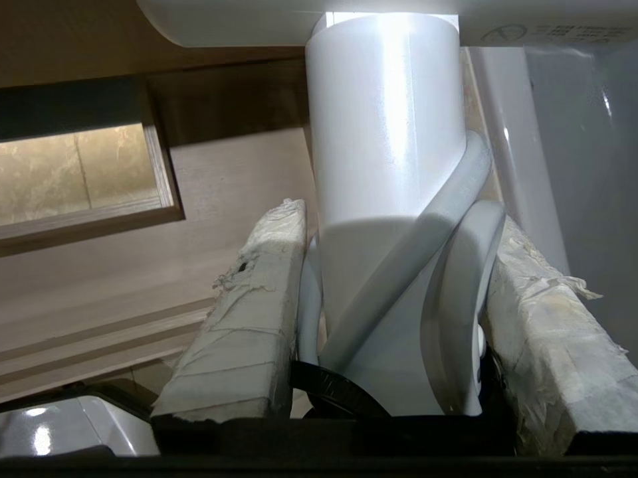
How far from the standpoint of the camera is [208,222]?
793mm

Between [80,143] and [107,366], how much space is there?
0.611 meters

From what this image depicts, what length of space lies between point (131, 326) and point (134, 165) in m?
0.454

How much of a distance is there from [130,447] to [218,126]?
0.582 m

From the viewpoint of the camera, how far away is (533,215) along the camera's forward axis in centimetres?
53.7

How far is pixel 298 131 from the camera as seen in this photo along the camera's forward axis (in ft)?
2.736

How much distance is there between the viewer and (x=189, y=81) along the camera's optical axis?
2.538ft

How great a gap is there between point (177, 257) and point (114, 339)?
0.184m

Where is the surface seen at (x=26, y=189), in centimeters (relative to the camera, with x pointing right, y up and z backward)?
(-62.1, 10.6, -96.2)

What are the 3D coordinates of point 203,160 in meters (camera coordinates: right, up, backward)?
(-0.207, 0.142, -0.793)

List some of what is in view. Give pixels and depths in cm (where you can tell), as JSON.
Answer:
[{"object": "hair dryer", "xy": [387, 133]}, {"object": "white cord", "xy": [419, 245]}, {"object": "black tie", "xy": [327, 392]}, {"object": "white tub wall", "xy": [525, 165], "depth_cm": 54.1}]

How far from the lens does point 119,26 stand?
1.521 feet

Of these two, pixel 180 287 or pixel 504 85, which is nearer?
pixel 504 85

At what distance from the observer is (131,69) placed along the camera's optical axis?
0.595m

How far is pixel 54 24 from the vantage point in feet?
1.424

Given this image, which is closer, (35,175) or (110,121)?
(110,121)

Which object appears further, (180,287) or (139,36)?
(180,287)

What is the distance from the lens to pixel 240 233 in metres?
0.804
